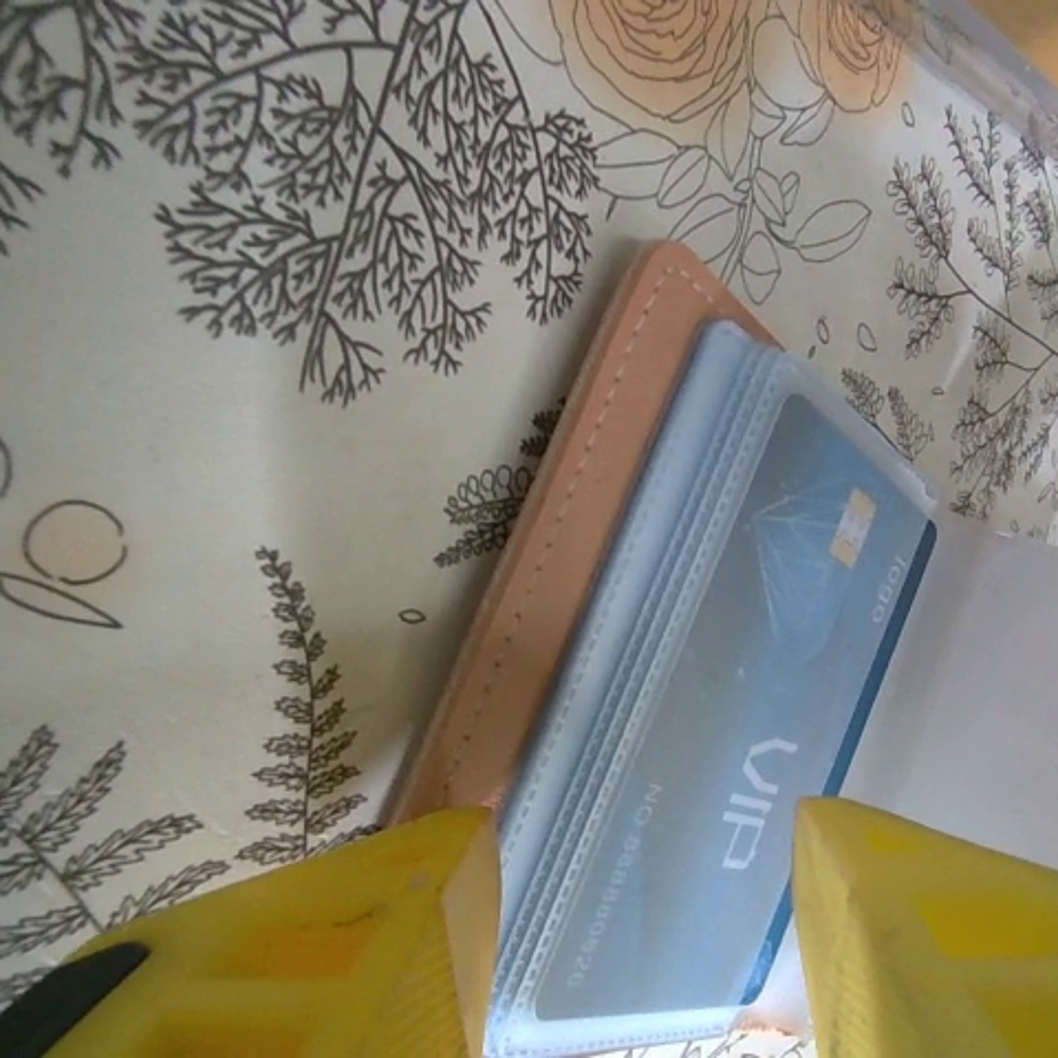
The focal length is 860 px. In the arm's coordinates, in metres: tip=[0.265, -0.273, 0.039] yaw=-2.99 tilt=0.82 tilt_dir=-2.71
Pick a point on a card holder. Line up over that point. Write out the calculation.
Card holder: pixel (715, 695)
Where the gripper would land: (570, 801)
Error right in the picture: about 0.023 m
Error up in the picture: about 0.007 m
Picture right, in the arm's axes = (cos(yaw), sin(yaw)) = (cos(-2.99), sin(-2.99)) = (-0.989, -0.151)
Picture up, in the arm's axes = (-sin(yaw), cos(yaw)) = (0.151, -0.989)
Move = error right * picture right + error up * picture up = 0.023 * (-0.989, -0.151) + 0.007 * (0.151, -0.989) = (-0.022, -0.010) m
New position = tip + move = (0.265, -0.273) + (-0.022, -0.010) = (0.243, -0.283) m
Length of the move = sqrt((-0.022)^2 + (-0.010)^2) = 0.024 m
Lined up before moving (within 0.02 m)? 0.024 >= 0.02, so no
